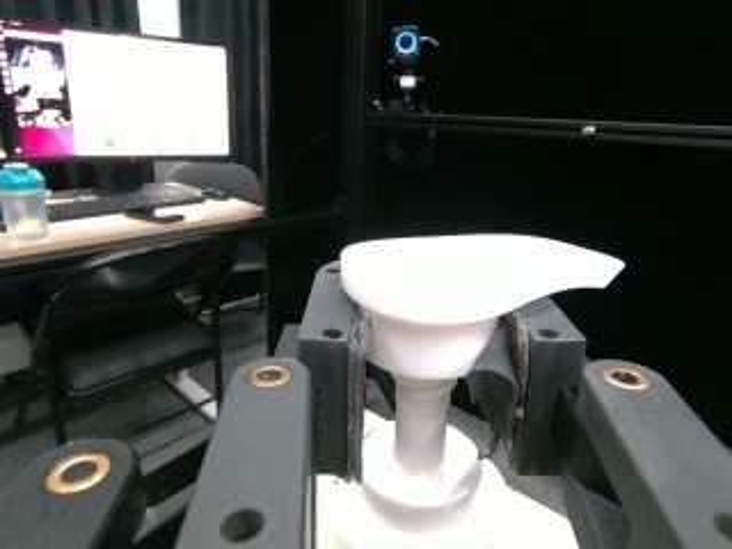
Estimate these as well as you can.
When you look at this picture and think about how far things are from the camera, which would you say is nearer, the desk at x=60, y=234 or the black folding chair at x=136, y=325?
the desk
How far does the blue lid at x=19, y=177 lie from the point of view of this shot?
104 cm
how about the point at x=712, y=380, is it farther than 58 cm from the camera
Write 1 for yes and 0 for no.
1
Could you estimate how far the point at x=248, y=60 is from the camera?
223 cm
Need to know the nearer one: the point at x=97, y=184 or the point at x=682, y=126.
the point at x=682, y=126
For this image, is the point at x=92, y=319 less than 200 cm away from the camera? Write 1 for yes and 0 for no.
1
